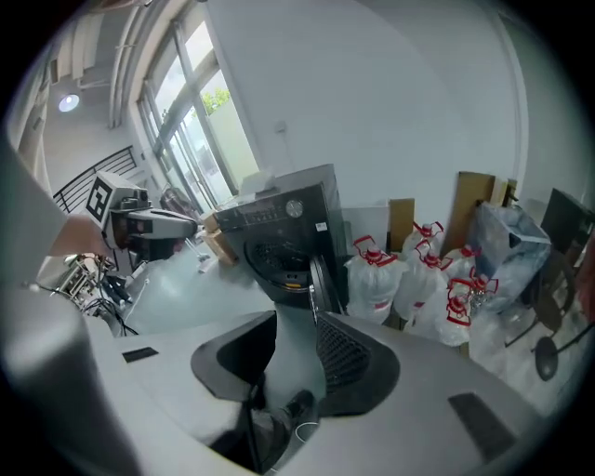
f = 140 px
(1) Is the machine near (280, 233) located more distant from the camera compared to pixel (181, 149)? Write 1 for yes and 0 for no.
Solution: 0
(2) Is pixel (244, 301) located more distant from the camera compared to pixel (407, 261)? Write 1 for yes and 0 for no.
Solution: 1
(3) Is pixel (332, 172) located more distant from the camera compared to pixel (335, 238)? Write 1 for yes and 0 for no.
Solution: 1
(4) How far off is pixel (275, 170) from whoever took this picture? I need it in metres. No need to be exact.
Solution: about 1.28 m
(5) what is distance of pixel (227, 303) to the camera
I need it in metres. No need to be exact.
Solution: about 1.24 m
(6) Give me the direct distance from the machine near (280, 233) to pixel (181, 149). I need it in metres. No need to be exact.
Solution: about 3.19 m
